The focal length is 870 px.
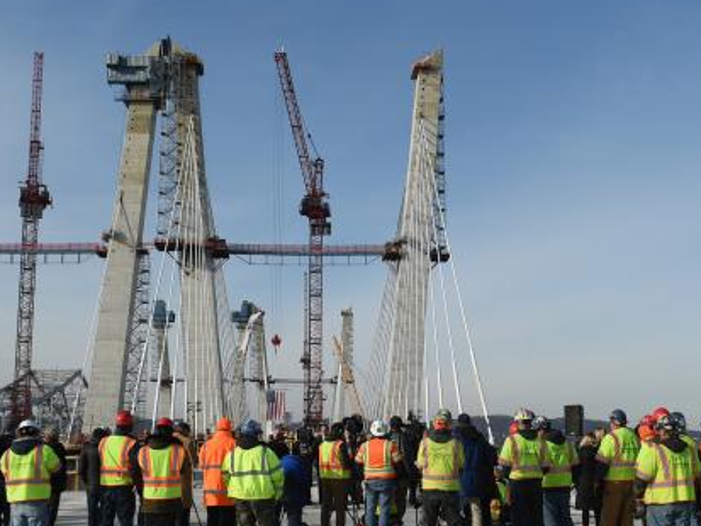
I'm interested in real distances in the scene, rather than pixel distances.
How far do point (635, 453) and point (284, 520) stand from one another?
27.0 ft

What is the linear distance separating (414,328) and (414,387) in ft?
9.38

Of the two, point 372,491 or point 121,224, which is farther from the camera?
point 121,224

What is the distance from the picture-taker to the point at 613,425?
37.7ft

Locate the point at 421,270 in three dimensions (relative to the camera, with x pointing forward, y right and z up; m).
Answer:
(42.34, 3.43, -0.38)

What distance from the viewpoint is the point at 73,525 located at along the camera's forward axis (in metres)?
16.2

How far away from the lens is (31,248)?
63.4 metres

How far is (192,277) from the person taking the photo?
41115 mm

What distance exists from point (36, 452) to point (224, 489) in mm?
2442

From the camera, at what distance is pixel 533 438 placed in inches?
418

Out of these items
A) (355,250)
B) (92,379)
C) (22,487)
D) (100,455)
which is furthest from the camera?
(355,250)

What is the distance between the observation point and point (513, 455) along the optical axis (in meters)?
10.4

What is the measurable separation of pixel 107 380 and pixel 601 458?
32.7 m

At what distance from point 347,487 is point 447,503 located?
11.4ft

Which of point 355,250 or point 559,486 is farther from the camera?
point 355,250

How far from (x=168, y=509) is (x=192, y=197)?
105 ft

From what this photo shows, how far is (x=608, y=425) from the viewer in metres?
12.0

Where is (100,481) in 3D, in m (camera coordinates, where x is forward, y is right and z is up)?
(10.57, -3.08, -2.69)

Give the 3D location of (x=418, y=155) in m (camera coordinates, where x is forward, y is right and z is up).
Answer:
(42.07, 3.22, 5.12)

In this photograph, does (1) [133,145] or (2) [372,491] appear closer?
(2) [372,491]

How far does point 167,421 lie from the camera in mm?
10015

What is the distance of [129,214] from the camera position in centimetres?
4212

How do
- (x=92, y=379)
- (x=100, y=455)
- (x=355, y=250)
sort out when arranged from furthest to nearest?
(x=355, y=250)
(x=92, y=379)
(x=100, y=455)
